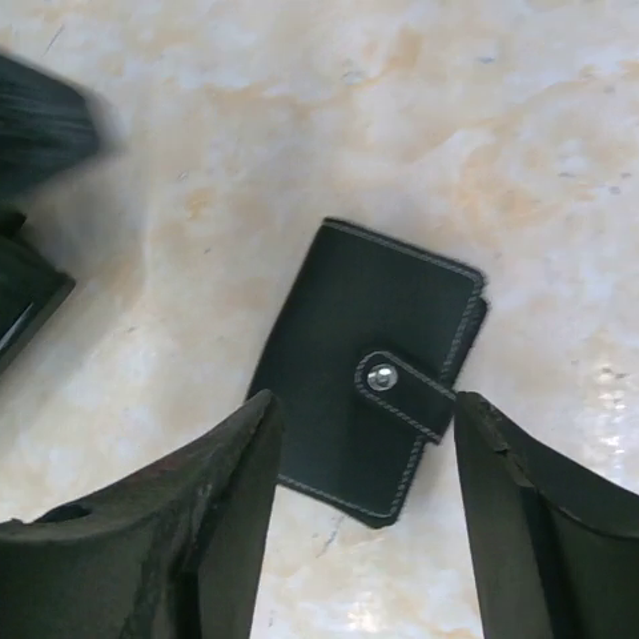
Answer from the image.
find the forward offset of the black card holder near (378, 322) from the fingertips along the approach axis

~7 cm

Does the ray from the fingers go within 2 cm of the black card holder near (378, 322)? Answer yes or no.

no

